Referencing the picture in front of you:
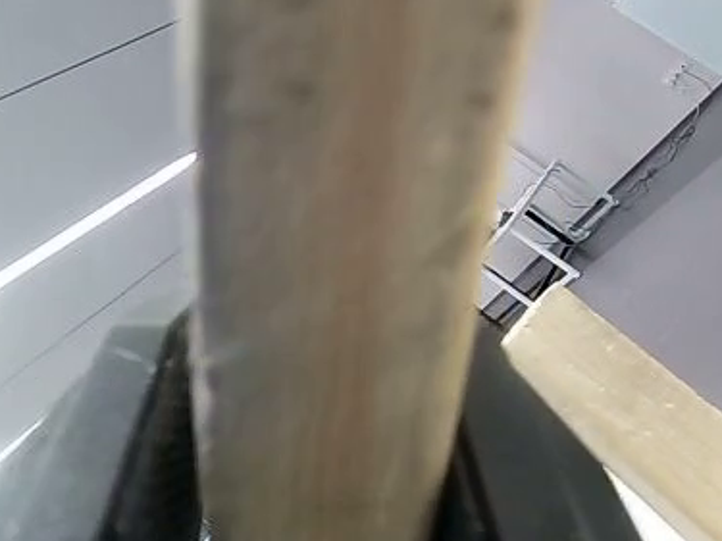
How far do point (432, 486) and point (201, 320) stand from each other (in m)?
0.031

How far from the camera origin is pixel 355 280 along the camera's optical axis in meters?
0.055

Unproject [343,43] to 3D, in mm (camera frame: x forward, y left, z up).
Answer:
(46, 1, 18)

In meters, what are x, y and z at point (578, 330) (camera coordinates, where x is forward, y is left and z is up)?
(0.215, -0.076, -0.021)

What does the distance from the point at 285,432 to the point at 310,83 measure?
34mm

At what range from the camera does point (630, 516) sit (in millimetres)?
64

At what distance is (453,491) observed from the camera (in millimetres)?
63

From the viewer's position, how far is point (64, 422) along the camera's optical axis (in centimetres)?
6.0

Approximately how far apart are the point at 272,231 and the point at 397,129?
14mm

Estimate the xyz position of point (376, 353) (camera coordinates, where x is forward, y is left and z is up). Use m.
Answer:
(0.058, -0.001, -0.008)

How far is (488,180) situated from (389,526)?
3.9 cm

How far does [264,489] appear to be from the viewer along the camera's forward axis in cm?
6.2

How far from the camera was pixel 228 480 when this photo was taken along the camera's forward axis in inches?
2.41

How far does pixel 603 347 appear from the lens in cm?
21.3

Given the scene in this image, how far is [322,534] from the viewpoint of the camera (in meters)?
0.065

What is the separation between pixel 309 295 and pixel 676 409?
192mm

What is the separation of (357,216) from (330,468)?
2.7 cm

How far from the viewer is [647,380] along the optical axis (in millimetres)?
210
